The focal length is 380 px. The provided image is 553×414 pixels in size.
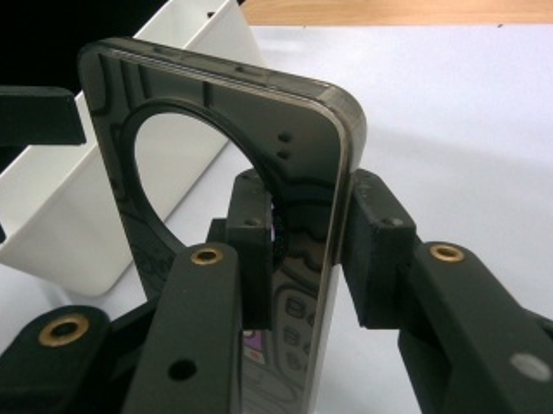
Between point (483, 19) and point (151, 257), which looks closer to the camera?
point (151, 257)

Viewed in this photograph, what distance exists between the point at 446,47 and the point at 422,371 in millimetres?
297

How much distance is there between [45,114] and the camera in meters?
0.157

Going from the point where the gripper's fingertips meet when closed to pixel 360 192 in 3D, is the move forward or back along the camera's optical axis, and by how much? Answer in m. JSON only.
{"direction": "back", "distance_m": 0.023}

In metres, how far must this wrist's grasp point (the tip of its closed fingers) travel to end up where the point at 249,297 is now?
0.038

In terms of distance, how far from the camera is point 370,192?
0.089 metres

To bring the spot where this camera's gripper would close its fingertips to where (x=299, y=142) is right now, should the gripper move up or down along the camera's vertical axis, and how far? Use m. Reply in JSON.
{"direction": "up", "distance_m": 0.023}

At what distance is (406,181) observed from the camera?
0.245 m

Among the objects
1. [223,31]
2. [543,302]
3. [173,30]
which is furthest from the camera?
[173,30]

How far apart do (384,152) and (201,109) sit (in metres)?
0.200

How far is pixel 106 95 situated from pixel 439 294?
0.307ft

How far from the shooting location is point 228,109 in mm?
88

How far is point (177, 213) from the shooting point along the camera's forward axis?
1.092ft

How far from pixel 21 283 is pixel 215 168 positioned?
0.781 feet

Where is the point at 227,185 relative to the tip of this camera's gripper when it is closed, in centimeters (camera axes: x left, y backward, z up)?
(5.1, -21.1, 2.7)

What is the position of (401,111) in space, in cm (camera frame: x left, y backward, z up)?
(-9.4, -28.1, 7.2)

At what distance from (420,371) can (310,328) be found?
0.041 meters

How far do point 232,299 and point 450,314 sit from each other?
34mm

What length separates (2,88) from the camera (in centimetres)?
15.8

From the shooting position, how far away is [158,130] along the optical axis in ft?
0.953

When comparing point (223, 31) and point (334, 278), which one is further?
point (223, 31)

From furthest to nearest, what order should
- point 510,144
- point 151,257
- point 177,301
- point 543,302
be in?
point 510,144
point 543,302
point 151,257
point 177,301

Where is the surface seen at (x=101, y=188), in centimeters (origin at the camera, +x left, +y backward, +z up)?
(12.8, -27.3, 1.3)

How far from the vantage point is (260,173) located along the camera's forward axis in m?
0.091

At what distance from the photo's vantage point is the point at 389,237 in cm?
7.5

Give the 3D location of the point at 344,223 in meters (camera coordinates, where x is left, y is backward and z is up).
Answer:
(-0.017, -0.092, -0.004)

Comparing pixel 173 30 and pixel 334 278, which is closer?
pixel 334 278
